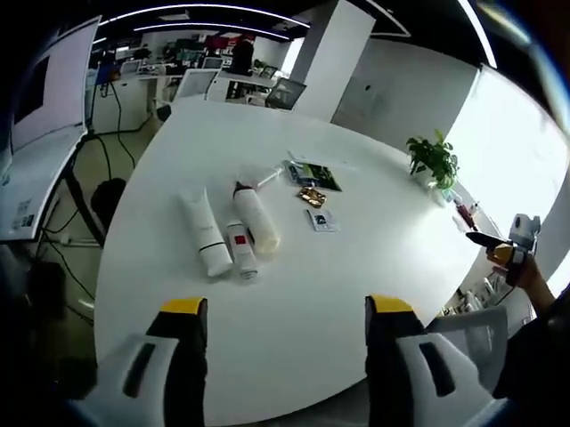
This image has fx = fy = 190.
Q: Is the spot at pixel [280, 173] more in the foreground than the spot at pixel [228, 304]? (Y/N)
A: N.
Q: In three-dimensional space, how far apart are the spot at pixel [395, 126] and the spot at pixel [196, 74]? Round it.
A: 279 centimeters.
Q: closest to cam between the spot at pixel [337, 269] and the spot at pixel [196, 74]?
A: The spot at pixel [337, 269].
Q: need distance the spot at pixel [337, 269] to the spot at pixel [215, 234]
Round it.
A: 22 centimeters.
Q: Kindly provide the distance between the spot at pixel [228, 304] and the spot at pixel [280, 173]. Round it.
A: 35 centimeters.
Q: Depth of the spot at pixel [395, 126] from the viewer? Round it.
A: 239 centimeters.
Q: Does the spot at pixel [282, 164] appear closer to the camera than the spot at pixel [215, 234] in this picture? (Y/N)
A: N.
